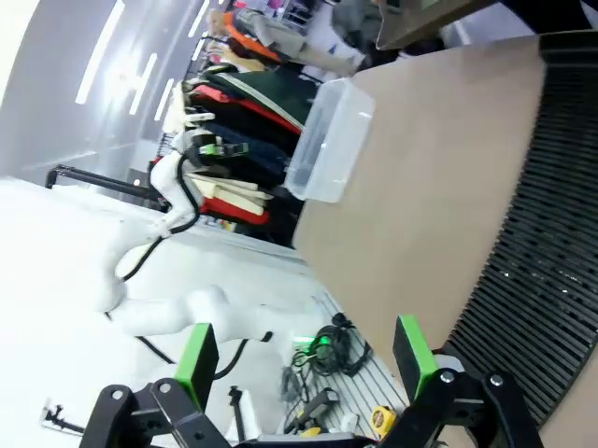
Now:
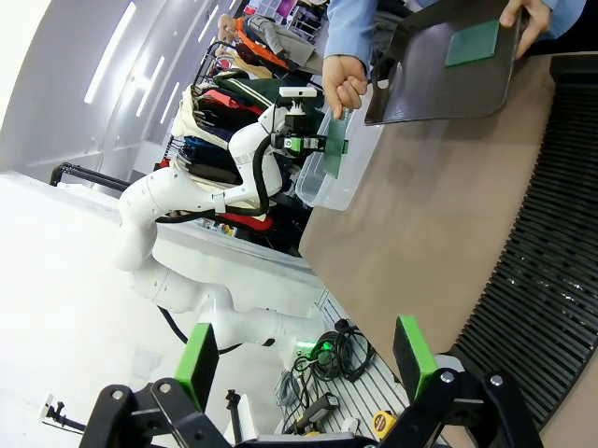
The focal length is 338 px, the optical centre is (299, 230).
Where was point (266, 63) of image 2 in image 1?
[257, 55]
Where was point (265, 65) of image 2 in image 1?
[256, 58]
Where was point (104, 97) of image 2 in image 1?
[97, 97]
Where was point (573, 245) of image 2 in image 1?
[568, 234]
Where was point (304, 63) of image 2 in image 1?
[295, 55]
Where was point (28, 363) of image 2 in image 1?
[32, 367]
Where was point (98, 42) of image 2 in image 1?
[88, 43]
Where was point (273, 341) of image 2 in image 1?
[271, 335]
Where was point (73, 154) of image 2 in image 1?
[68, 155]
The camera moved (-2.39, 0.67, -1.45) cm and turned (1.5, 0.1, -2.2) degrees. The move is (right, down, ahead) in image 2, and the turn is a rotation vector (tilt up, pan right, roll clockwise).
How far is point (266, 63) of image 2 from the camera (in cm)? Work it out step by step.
In image 1: (257, 55)
Lens distortion: too large to triangulate
Estimated depth ≈ 318.7 cm
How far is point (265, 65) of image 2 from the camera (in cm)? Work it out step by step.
In image 1: (256, 58)
Lens distortion: too large to triangulate
Estimated depth ≈ 320.4 cm
